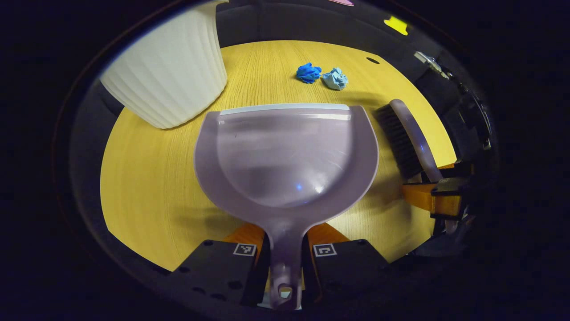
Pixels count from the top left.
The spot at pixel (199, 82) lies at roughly 14.6 cm from the camera.
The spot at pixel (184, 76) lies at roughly 11.2 cm from the camera.
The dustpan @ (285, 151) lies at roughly 16.4 cm from the camera.
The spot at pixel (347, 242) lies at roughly 7.2 cm from the camera.
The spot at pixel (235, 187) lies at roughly 15.0 cm from the camera.
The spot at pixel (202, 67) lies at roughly 12.6 cm from the camera.
